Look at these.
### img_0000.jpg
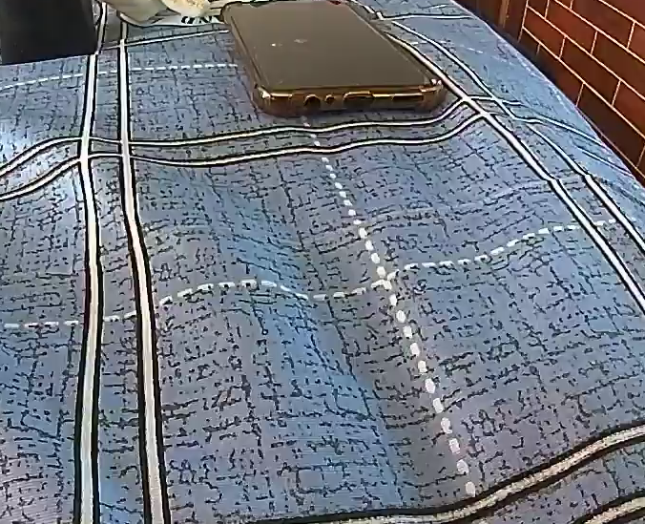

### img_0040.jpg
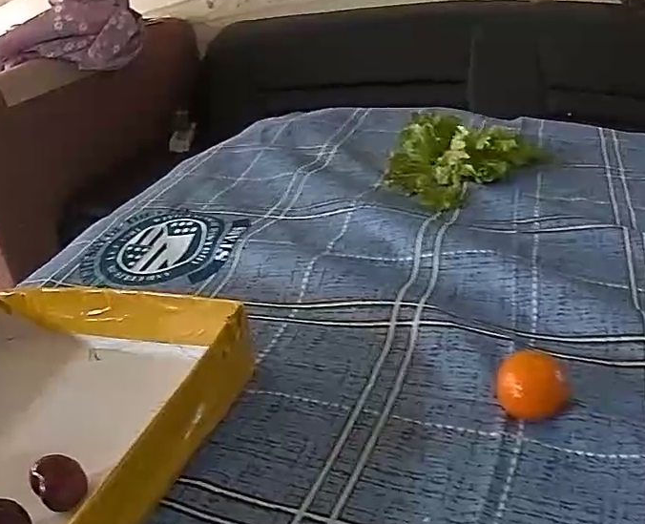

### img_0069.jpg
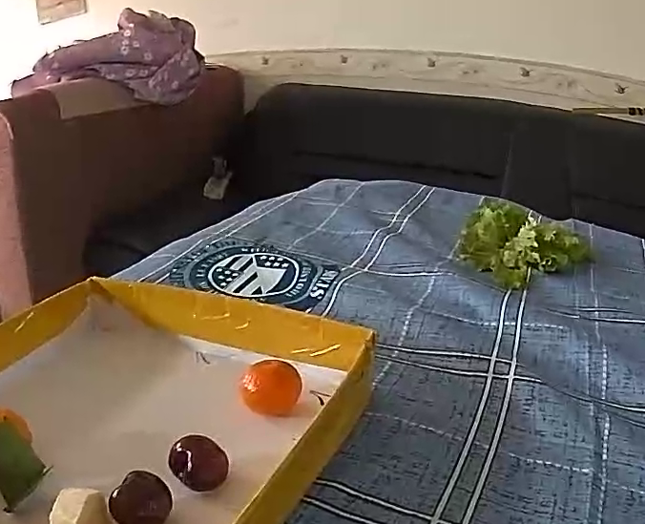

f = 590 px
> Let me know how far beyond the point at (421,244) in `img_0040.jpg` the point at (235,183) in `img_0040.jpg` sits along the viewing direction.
by 192 millimetres
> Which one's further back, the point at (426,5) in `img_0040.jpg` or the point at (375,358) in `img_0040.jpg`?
The point at (426,5) in `img_0040.jpg` lies farther out.
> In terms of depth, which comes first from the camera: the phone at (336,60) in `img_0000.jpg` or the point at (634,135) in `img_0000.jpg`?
That would be the phone at (336,60) in `img_0000.jpg`.
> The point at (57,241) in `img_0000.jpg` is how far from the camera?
Close to 168 millimetres.
